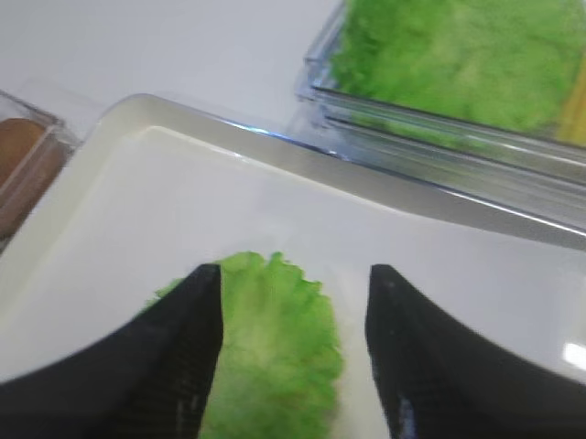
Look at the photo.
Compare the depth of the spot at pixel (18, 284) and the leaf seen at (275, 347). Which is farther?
the spot at pixel (18, 284)
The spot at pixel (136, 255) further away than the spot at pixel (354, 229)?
yes
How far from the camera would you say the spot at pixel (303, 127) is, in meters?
0.284 m
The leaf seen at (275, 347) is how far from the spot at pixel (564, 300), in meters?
0.127 m
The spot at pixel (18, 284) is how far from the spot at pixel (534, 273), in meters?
0.308 m
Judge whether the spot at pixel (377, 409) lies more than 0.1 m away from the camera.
yes
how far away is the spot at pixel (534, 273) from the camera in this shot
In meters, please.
0.196 m
